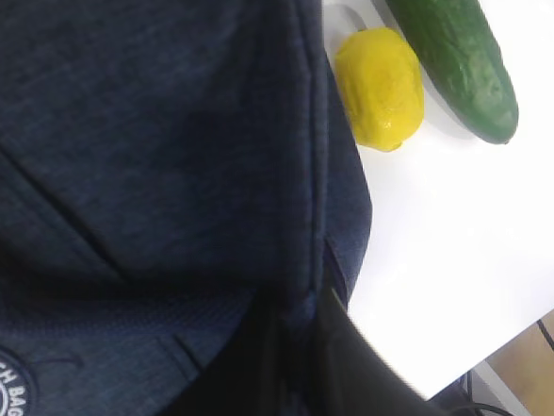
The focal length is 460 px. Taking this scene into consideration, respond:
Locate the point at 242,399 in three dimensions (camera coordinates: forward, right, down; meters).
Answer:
(0.072, -0.005, 0.029)

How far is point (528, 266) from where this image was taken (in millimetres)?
351

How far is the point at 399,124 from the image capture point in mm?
239

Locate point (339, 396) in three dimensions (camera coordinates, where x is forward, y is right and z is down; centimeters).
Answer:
(7.2, 1.0, 2.9)

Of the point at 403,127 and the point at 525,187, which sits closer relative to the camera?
the point at 403,127

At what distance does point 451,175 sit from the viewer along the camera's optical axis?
1.078ft

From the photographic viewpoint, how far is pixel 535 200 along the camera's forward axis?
0.348 metres

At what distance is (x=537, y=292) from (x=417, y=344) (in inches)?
4.19

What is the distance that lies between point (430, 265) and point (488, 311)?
0.204ft

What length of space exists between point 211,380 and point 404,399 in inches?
1.21

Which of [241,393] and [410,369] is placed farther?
[410,369]

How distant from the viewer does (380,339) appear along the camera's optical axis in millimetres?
324

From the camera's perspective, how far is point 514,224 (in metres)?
0.345

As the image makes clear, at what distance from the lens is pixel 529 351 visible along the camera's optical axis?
1.559m

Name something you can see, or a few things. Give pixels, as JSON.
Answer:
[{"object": "cloth", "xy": [154, 128]}]

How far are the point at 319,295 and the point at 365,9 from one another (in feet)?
0.773

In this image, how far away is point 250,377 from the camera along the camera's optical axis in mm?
78
